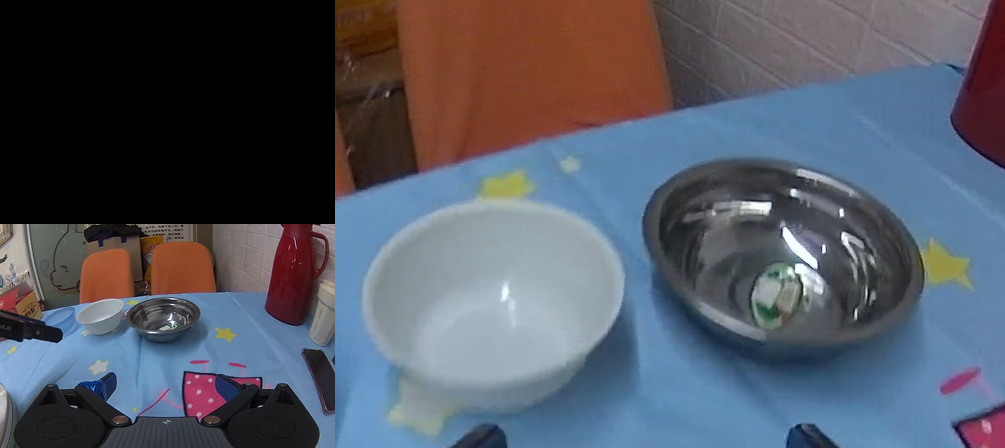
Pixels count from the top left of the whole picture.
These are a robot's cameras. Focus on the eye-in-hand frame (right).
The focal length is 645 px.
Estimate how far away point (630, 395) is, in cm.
29.5
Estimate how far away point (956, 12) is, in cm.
62.9
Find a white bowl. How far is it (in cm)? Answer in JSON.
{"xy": [495, 303], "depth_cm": 31.9}
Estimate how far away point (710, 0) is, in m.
0.983
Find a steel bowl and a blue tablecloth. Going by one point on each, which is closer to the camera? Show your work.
Steel bowl: at (783, 259), depth ≈ 35.8 cm
Blue tablecloth: at (736, 423), depth ≈ 28.9 cm
Compare the depths: 28.9 < 35.8
Closer to the camera: blue tablecloth
